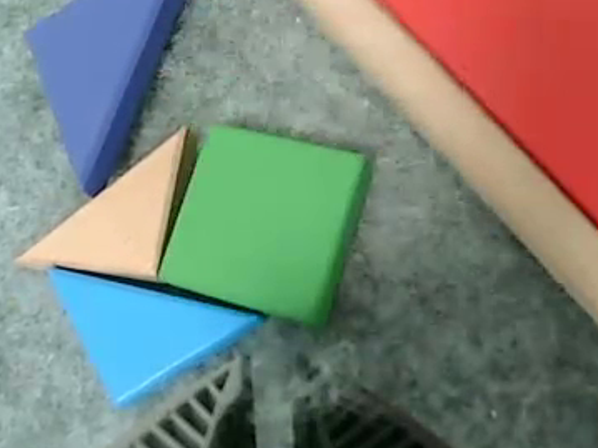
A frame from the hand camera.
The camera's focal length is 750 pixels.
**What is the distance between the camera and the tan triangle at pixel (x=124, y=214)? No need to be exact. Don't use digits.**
Seventeen centimetres.

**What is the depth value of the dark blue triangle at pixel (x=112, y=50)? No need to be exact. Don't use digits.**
Eighteen centimetres.

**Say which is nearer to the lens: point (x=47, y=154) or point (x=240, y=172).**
Point (x=240, y=172).

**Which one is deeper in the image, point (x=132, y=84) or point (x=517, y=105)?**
Point (x=132, y=84).

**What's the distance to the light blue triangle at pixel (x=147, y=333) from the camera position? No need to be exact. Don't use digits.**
Sixteen centimetres.

